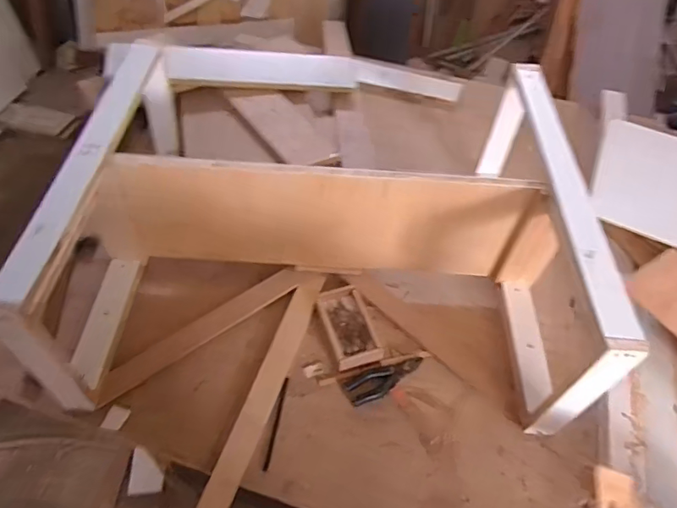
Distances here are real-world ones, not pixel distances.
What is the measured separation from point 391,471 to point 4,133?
198.3cm

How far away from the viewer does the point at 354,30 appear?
2500mm

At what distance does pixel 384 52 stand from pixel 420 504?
7.550 ft

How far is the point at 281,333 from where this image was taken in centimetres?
89.4

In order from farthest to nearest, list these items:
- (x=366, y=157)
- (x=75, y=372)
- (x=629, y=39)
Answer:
(x=629, y=39) → (x=366, y=157) → (x=75, y=372)

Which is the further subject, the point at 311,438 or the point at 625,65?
the point at 625,65

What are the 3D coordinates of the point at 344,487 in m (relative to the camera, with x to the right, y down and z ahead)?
(0.008, 0.347, 0.759)

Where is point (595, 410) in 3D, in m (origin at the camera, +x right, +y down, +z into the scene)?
(0.411, 0.250, 0.827)

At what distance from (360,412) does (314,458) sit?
10.3cm

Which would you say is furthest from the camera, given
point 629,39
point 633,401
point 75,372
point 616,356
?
point 629,39

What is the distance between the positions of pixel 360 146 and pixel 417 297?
40.6cm

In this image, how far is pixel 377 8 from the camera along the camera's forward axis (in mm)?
2432

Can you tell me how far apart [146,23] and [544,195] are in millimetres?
1487

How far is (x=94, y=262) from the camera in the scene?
101.7cm

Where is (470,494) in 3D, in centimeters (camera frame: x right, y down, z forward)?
(19.5, 35.5, 75.6)

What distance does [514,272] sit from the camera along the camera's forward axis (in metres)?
0.932

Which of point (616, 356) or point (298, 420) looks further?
point (298, 420)

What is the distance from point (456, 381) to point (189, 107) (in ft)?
2.690

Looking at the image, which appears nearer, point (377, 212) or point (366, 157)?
point (377, 212)

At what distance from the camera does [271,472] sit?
760 millimetres

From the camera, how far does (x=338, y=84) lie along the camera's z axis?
130.7 cm

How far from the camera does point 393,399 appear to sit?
83.8 centimetres

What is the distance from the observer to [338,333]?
906mm
